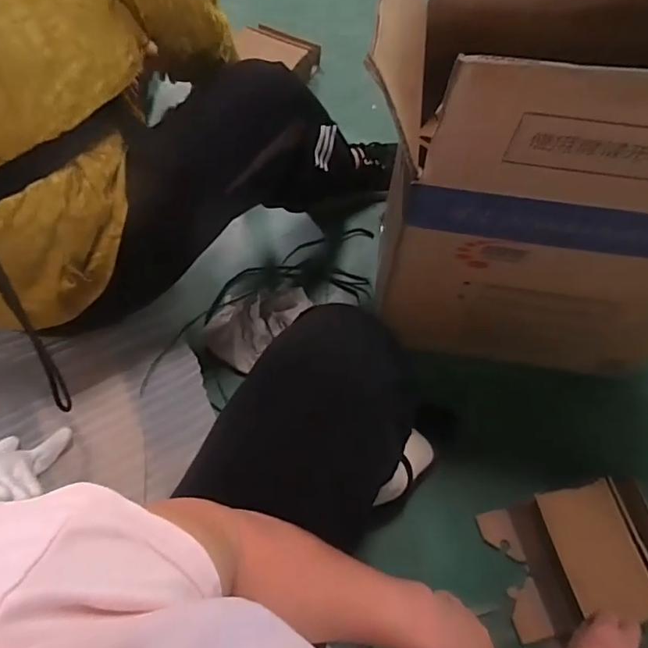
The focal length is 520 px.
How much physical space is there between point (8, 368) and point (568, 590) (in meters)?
0.789

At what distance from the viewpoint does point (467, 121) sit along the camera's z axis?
0.448 m

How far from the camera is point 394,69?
0.474 m

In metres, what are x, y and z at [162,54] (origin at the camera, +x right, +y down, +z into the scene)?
(-0.199, -0.332, 0.633)

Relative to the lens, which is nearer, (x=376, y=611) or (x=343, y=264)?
(x=376, y=611)

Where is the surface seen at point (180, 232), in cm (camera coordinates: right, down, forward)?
(-19.9, -12.7, 71.8)

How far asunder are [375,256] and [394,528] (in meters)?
0.470

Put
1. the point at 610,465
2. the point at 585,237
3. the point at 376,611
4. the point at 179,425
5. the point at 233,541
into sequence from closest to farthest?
1. the point at 233,541
2. the point at 376,611
3. the point at 585,237
4. the point at 179,425
5. the point at 610,465

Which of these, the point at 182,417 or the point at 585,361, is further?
the point at 585,361

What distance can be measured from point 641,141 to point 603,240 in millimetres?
155

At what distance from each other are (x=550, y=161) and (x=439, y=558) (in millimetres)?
536

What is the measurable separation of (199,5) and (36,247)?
336mm

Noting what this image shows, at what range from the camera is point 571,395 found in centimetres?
81.1

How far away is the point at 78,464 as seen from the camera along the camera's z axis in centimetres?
67.2

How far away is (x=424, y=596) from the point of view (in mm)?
421

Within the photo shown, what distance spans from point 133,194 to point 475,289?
476 mm

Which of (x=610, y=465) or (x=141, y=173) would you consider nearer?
(x=141, y=173)

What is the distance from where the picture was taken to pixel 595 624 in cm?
59.5

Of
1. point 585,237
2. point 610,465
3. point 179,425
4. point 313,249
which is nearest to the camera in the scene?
point 585,237

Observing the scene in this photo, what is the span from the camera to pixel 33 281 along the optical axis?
22.58 inches

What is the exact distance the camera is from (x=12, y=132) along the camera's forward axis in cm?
50.9

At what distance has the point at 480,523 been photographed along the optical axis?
0.747 meters

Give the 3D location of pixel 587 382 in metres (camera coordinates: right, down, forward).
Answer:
(0.396, 0.088, 0.803)
